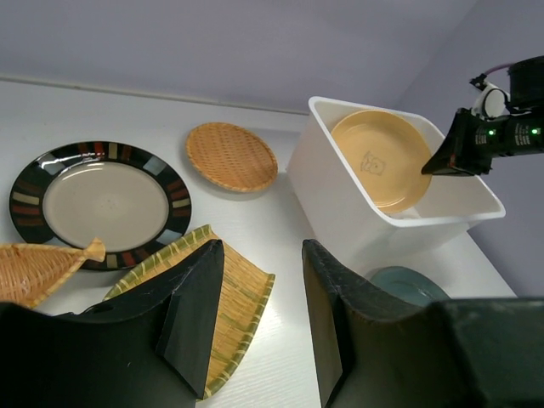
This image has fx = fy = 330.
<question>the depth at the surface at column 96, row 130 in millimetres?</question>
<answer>Looks like 546 mm.</answer>
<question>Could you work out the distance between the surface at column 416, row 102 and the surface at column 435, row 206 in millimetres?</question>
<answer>About 388 mm apart.</answer>
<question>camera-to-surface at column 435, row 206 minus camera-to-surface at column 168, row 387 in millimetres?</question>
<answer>It's 626 mm deeper.</answer>
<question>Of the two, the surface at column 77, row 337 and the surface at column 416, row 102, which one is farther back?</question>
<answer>The surface at column 416, row 102 is deeper.</answer>
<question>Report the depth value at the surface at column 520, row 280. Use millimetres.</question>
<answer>It's about 744 mm away.</answer>
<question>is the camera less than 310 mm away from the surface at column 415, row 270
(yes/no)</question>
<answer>No.</answer>
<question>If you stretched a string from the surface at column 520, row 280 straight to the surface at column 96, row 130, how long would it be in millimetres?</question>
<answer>~922 mm</answer>
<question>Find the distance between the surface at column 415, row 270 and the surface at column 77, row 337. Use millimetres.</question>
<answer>About 684 mm.</answer>
